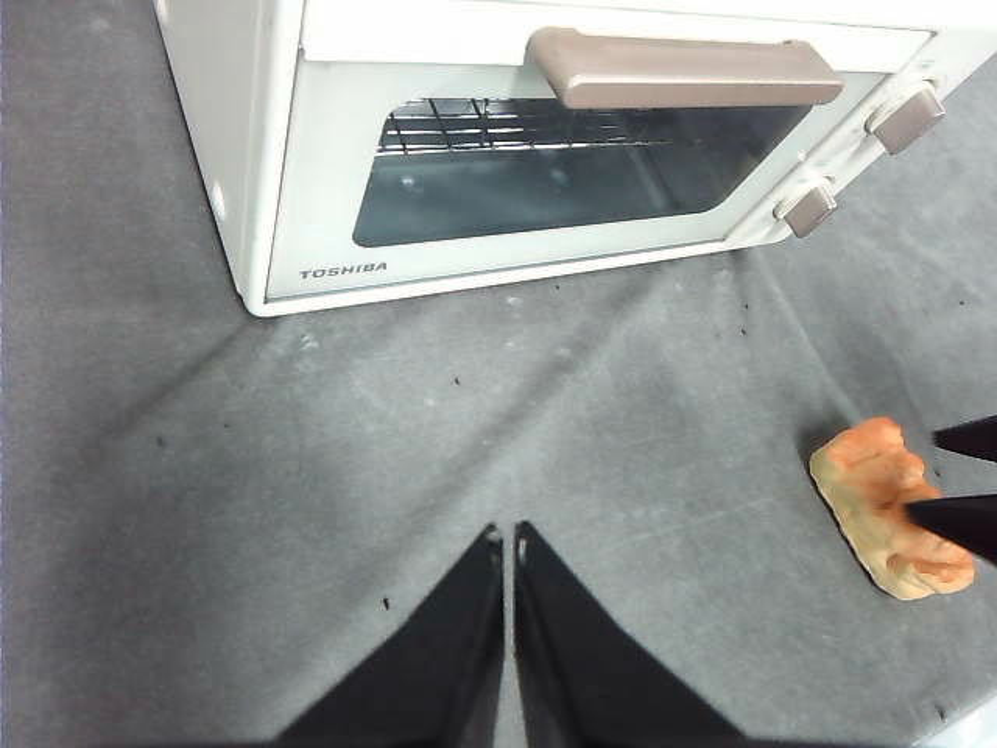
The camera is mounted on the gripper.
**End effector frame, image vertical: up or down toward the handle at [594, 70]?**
It's up.

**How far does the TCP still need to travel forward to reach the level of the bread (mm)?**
Approx. 252 mm.

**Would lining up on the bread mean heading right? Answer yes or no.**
yes

